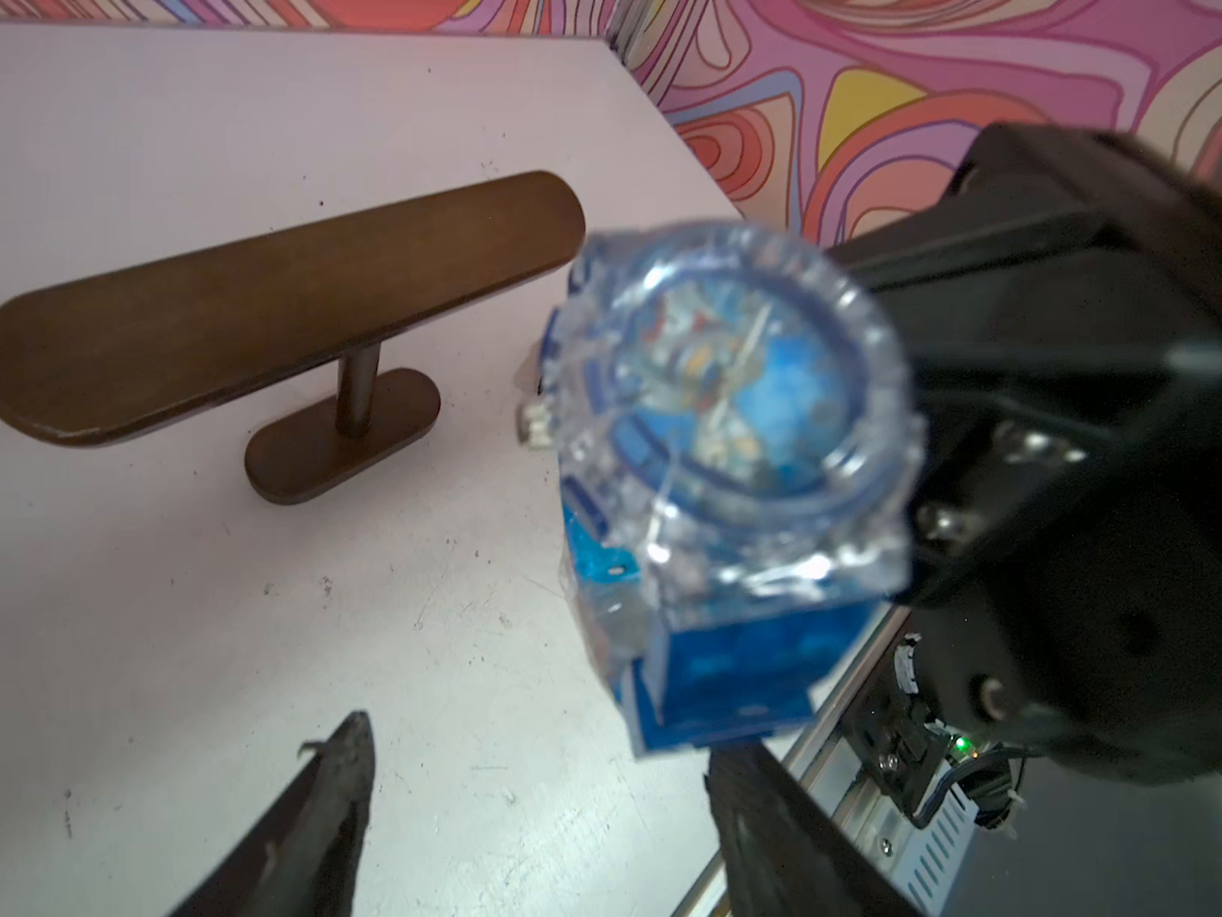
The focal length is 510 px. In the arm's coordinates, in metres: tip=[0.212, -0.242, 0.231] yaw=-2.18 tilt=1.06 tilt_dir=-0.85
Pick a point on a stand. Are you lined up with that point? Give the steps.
Stand: pixel (276, 308)
Spot straight below the gripper: (376, 766)
Error right in the image ≈ -0.077 m
Error up in the image ≈ 0.130 m
Image right, in the arm's axes = (cos(yaw), sin(yaw)) = (cos(-2.18), sin(-2.18)) = (-0.572, -0.820)
Image up, in the arm's axes = (-sin(yaw), cos(yaw)) = (0.820, -0.572)
Move = error right × image right + error up × image up = -0.077 × (-0.572, -0.820) + 0.130 × (0.820, -0.572) = (0.151, -0.011) m
Goal = tip + move = (0.212, -0.242) + (0.151, -0.011) = (0.363, -0.253) m
Distance to move = √(0.151² + (-0.011)²) = 0.151 m
Lined up (within 0.02 m)? 0.151 ≥ 0.02, so no
